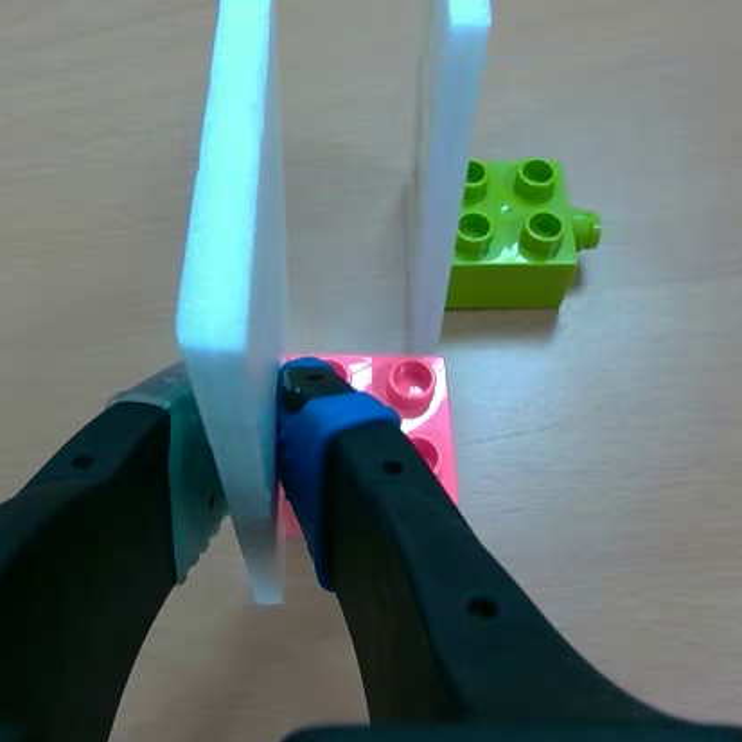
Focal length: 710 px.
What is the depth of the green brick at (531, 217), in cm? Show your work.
Physical size ≈ 3.7 cm
Endpoints: (517, 308), (540, 160)
Size in pixels = √((540 - 517)² + (308 - 160)²) = 150 px
Distance from the camera = focal length · physical size / size in pixels = 710 · 3.7 / 150 = 17.5 cm
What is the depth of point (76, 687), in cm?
8.3
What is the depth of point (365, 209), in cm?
20.3
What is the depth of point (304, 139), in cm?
21.8
